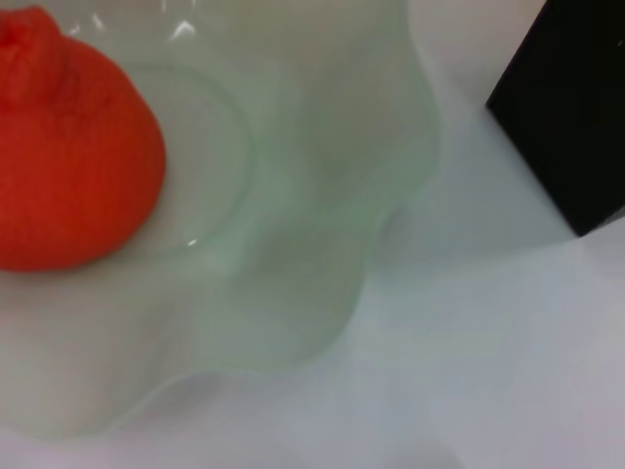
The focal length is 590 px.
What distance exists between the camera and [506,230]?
25.1 cm

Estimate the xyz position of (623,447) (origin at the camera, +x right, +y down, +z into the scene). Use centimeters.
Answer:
(11.8, 7.8, 22.2)

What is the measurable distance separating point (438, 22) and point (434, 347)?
0.512ft

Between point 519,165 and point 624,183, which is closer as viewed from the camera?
point 624,183

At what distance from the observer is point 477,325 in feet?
0.773

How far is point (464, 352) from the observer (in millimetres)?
232

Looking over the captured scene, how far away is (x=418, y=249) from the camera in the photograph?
9.66 inches

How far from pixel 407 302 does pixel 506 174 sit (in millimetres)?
75

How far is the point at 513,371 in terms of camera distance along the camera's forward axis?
0.755 feet

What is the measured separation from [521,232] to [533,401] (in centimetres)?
6.9

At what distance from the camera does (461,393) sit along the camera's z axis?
22.6cm

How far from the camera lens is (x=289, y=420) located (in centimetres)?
21.9

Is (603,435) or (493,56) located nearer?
(603,435)

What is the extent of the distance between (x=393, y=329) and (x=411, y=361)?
14mm

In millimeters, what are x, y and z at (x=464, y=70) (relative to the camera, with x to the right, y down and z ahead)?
(73, -77, 278)

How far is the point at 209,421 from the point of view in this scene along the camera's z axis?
21.7 cm

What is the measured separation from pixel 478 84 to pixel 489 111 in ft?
0.049

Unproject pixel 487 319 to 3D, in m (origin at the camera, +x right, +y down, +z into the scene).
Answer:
(0.072, 0.032, 0.237)

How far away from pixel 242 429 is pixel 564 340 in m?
0.129

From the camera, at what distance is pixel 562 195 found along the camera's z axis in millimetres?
250

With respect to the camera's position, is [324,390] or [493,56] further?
[493,56]
